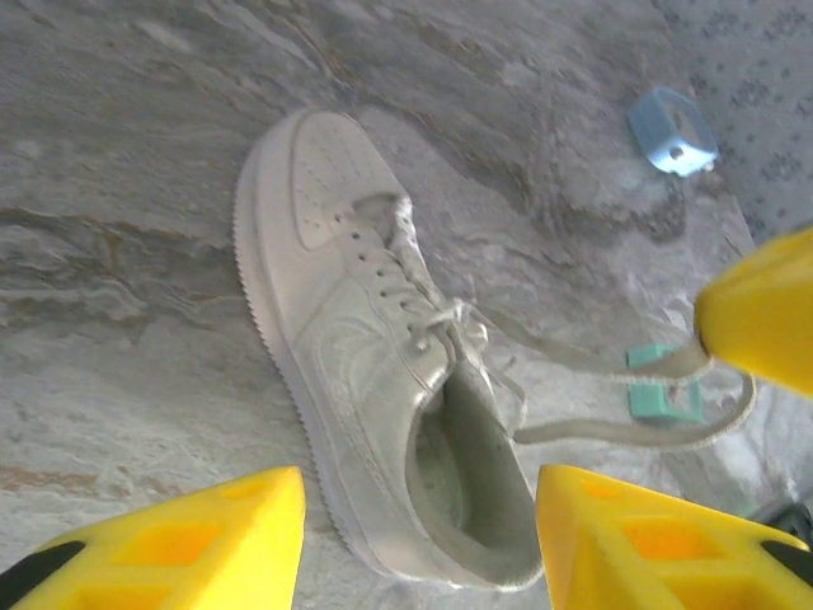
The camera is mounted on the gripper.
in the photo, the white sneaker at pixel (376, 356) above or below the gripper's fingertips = Above.
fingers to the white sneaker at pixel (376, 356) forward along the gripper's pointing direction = 13.5 cm.
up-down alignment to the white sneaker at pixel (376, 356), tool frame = Down by 5.2 cm.
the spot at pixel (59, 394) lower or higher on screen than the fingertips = Higher.
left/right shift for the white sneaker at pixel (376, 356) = Left by 2.0 cm.
